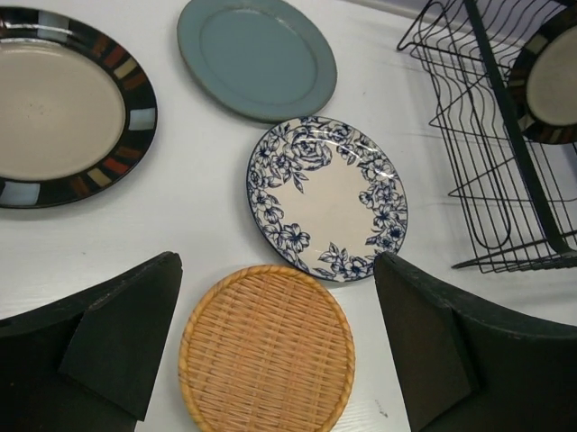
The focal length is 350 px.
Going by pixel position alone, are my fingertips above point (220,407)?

yes

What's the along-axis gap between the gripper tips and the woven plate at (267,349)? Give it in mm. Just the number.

39

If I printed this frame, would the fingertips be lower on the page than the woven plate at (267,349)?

no

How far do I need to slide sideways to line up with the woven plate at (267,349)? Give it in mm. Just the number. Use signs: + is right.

-18

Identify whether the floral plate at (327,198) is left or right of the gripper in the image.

right

